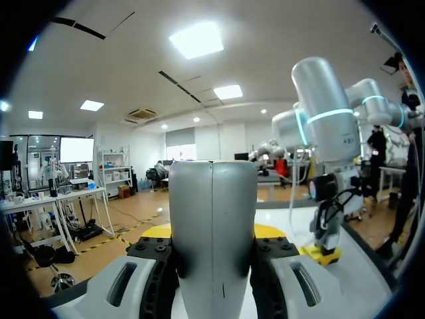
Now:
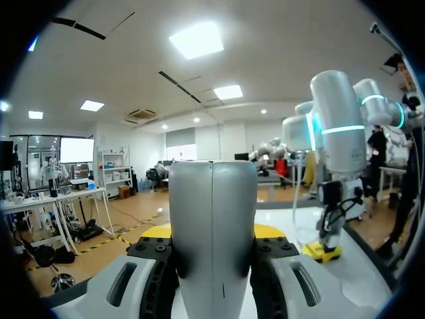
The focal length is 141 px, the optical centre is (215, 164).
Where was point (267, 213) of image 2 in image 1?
[267, 213]
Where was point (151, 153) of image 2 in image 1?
[151, 153]
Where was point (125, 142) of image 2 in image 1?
[125, 142]
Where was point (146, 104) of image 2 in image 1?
[146, 104]
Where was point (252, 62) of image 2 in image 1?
[252, 62]
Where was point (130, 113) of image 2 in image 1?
[130, 113]
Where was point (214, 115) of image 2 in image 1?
[214, 115]
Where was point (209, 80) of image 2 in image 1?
[209, 79]
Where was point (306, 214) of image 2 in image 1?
[306, 214]
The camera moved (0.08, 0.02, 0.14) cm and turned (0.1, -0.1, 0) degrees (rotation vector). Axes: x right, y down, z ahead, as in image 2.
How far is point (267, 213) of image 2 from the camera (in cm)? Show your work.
Match in image 1: (267, 213)
Lens distortion: too large to triangulate
Depth ≈ 57.1 cm
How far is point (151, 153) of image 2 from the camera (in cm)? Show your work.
Match in image 1: (151, 153)
Lens distortion: too large to triangulate
Depth ≈ 533.1 cm
